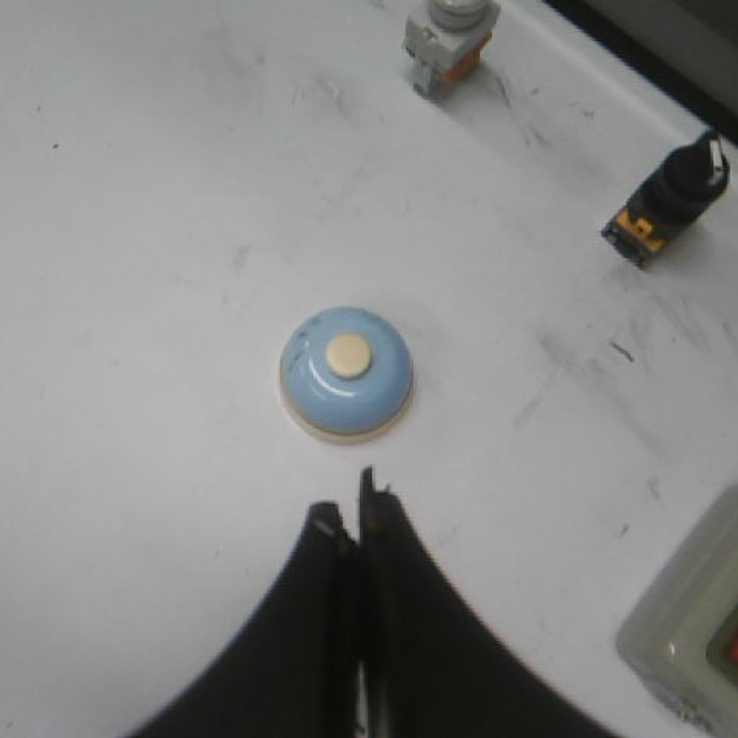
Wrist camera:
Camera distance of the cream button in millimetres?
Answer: 316 millimeters
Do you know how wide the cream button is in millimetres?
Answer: 19 millimeters
